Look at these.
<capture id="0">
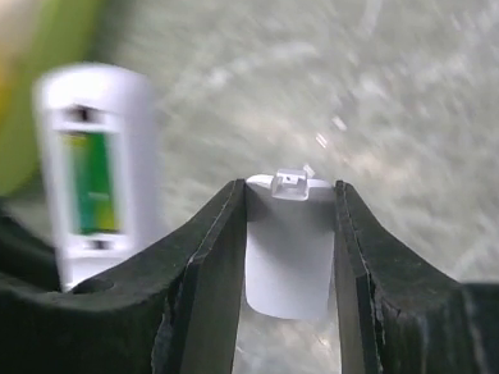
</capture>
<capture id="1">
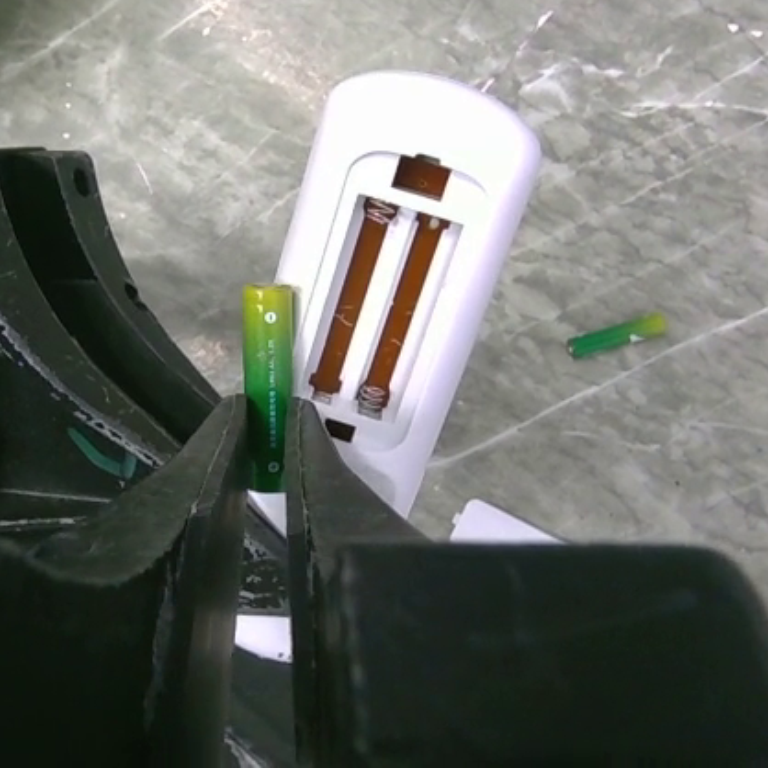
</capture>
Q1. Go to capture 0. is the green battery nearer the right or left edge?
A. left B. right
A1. A

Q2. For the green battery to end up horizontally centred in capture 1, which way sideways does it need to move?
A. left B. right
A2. B

